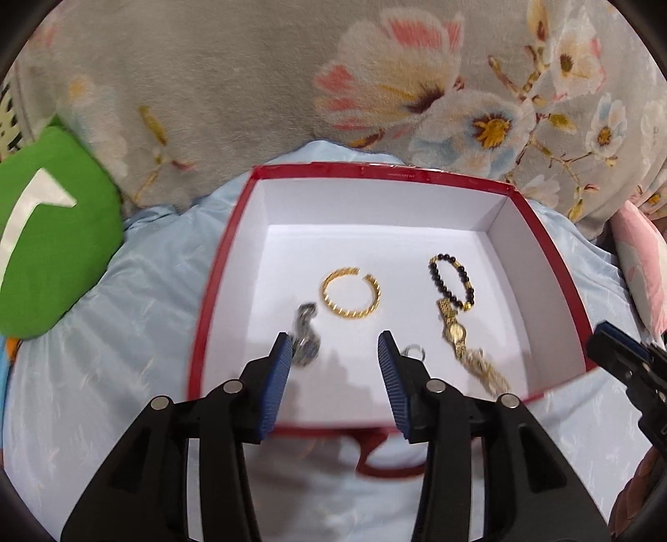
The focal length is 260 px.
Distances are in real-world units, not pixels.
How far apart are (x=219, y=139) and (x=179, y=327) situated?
9.41 inches

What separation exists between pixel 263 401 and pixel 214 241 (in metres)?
0.264

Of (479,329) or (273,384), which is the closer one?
(273,384)

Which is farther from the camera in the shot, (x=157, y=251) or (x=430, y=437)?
(x=157, y=251)

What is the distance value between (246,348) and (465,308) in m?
0.229

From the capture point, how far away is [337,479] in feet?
0.501

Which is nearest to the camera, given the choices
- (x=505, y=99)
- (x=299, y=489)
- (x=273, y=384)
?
(x=273, y=384)

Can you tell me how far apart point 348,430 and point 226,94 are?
341 millimetres

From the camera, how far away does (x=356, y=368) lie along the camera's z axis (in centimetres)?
21.7

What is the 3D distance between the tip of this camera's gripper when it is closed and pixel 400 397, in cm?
5.8

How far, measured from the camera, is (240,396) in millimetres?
71

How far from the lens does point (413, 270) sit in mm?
284

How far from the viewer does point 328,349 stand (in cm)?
22.7

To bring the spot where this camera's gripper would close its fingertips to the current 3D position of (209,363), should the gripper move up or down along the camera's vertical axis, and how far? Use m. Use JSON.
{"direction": "down", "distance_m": 0.025}

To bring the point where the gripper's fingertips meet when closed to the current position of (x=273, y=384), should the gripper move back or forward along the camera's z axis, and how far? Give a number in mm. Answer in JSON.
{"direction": "back", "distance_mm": 46}

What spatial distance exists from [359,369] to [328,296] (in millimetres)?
81

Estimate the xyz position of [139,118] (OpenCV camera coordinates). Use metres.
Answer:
(-0.253, -0.198, 0.217)

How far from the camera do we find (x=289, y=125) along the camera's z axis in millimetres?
288

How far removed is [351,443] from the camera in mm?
176

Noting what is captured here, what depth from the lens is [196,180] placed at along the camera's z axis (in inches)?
12.77

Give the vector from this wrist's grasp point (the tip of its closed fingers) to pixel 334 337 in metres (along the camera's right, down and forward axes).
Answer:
(0.002, 0.028, 0.104)

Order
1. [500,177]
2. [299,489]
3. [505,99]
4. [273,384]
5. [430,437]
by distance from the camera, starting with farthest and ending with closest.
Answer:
[500,177]
[505,99]
[299,489]
[273,384]
[430,437]

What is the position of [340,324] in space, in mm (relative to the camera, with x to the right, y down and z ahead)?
(6, 51, 243)

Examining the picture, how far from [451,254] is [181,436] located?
0.322m

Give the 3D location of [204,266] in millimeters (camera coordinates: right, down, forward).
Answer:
(-152, -5, 275)

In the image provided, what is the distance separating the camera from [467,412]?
6.1cm

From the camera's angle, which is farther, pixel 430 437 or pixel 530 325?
pixel 530 325
